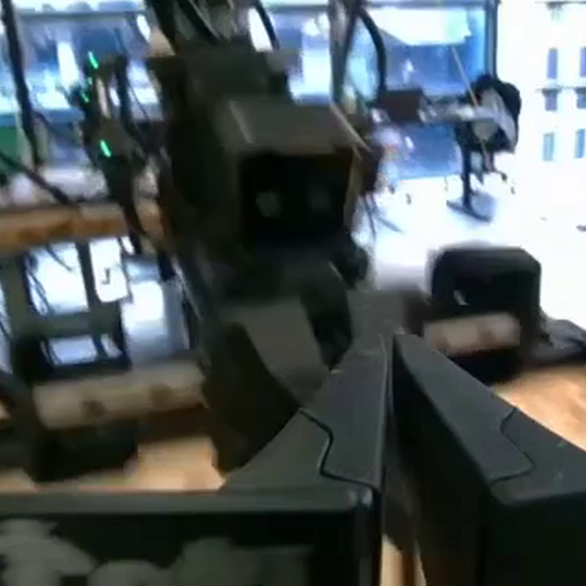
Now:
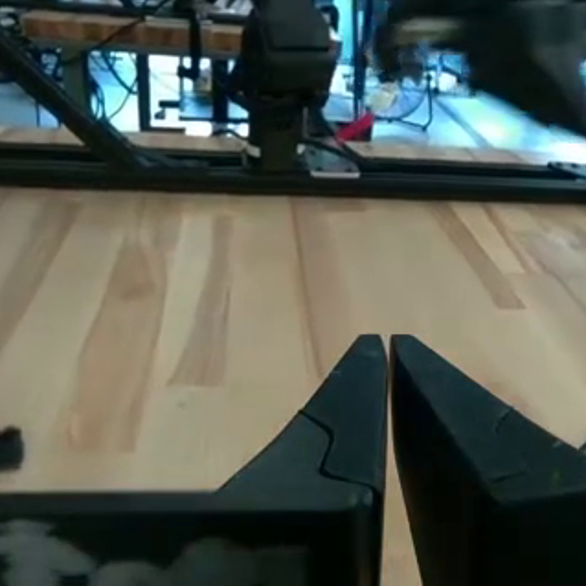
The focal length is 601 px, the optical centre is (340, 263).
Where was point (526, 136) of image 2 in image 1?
[470, 235]
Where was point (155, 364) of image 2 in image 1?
out of view
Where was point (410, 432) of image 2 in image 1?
on the gripper
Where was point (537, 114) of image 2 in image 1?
moved
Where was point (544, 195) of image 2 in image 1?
[525, 364]
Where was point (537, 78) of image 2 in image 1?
moved
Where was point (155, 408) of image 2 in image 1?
out of view
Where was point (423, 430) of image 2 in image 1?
on the gripper
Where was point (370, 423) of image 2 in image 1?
on the gripper
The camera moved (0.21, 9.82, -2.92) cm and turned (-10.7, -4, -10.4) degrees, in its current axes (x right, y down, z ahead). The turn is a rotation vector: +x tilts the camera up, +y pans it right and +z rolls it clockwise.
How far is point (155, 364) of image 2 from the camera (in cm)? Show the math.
In image 1: out of view, so can't triangulate
Estimated depth ≈ 35.2 cm
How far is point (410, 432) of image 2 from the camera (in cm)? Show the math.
In image 1: it moves with the camera, so can't triangulate
Estimated depth ≈ 8.6 cm
